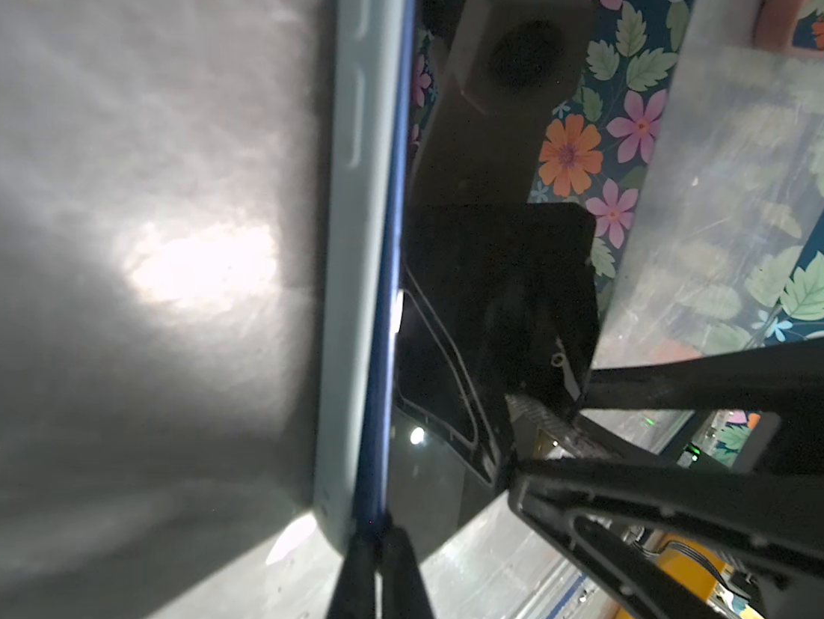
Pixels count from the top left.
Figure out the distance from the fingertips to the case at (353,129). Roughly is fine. That's about 7 cm.
